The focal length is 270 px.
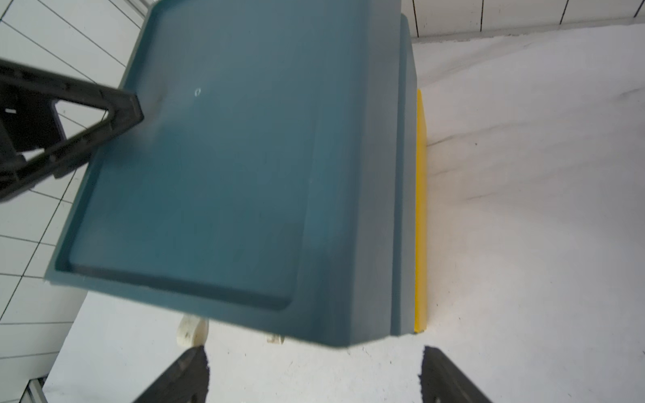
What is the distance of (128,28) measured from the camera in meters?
0.550

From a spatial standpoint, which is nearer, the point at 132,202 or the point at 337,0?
the point at 337,0

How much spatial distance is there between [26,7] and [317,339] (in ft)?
2.236

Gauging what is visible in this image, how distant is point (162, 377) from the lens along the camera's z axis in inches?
2.89

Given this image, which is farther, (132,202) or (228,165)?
(132,202)

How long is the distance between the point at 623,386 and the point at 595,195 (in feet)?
0.445

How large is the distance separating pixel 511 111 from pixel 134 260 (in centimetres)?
35.3

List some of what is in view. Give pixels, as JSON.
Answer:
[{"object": "yellow strip", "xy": [420, 216]}]

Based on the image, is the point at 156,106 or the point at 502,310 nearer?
the point at 156,106

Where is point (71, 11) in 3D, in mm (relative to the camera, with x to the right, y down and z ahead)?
(-447, -315, 475)

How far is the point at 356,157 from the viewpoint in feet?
0.296

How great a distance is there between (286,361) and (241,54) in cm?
29.1

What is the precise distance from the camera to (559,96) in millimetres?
280

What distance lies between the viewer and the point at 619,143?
24.6 cm

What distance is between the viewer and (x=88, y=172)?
0.541 ft

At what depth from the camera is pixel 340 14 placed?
0.373ft

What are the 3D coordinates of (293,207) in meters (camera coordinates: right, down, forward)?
(-0.011, 0.002, 0.097)

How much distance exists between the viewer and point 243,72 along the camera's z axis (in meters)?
0.138
